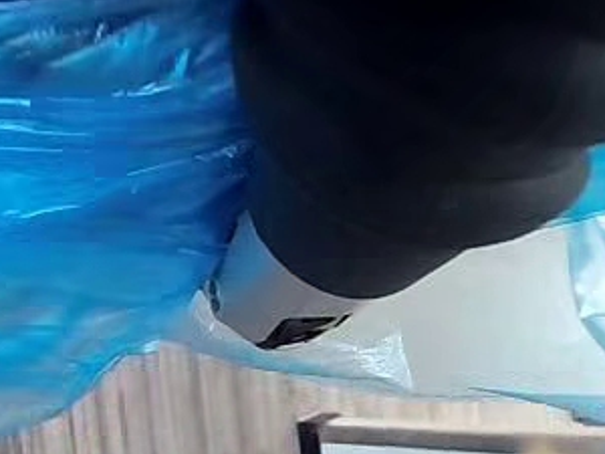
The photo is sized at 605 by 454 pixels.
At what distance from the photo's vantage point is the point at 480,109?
0.092 m

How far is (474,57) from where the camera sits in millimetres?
94

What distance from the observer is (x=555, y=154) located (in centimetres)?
7.4

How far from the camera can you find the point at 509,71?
66mm

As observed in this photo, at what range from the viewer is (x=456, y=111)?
0.330ft

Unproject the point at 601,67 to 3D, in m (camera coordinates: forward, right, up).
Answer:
(0.058, 0.027, 0.015)

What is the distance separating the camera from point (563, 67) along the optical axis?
0.057m

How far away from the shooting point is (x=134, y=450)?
81.1 cm

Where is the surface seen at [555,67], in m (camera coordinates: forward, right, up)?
(0.057, 0.023, 0.014)

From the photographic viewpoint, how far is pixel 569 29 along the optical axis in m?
0.053

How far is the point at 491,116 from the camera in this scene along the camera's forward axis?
0.085 meters
